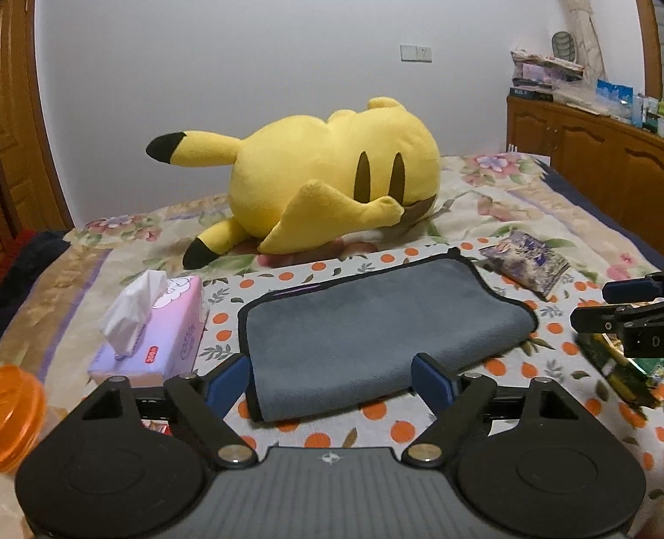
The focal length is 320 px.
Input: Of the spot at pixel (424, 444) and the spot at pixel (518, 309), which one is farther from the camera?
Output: the spot at pixel (518, 309)
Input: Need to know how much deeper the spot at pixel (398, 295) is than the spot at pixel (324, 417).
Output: 12.1 centimetres
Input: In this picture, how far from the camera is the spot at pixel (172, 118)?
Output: 128.0 centimetres
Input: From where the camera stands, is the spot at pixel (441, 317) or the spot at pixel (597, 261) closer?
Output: the spot at pixel (441, 317)
